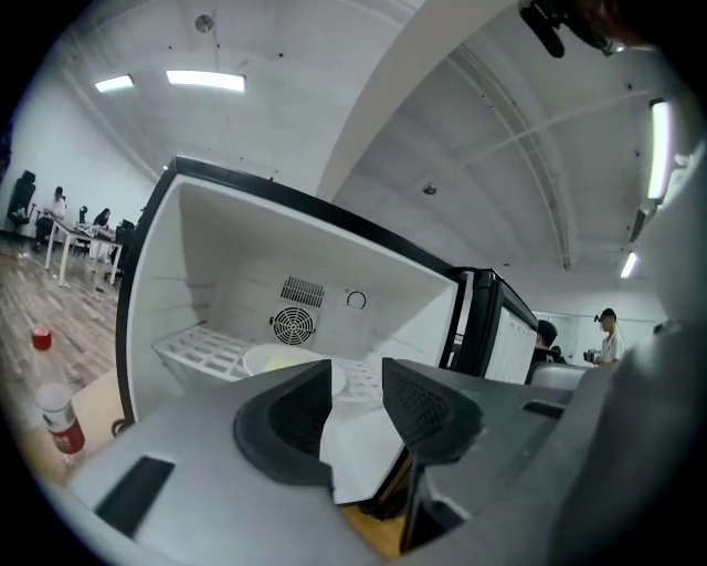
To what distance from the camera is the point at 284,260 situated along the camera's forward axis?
0.330 meters

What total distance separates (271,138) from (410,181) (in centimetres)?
280.4

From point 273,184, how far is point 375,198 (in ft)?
12.675

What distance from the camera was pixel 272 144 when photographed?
2.553m

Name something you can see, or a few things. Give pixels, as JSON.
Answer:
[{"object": "plate", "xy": [276, 358]}]

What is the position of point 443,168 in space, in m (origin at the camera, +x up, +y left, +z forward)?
(1.840, -1.430, 2.235)

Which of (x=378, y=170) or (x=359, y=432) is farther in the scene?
(x=378, y=170)

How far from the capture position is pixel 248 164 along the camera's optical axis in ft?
10.480

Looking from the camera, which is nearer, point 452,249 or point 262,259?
point 262,259

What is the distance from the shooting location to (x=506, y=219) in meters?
2.619

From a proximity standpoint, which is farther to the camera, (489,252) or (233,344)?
(489,252)

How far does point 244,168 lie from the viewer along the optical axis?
3.364 m

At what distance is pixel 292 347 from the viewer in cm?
28.8

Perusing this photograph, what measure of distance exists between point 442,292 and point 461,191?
3.361m

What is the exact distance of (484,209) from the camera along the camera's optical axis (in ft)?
8.800

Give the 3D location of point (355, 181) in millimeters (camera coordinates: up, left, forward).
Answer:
(2081, 14, 3189)

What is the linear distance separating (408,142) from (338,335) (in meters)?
2.870

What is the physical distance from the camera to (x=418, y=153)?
84.18 inches
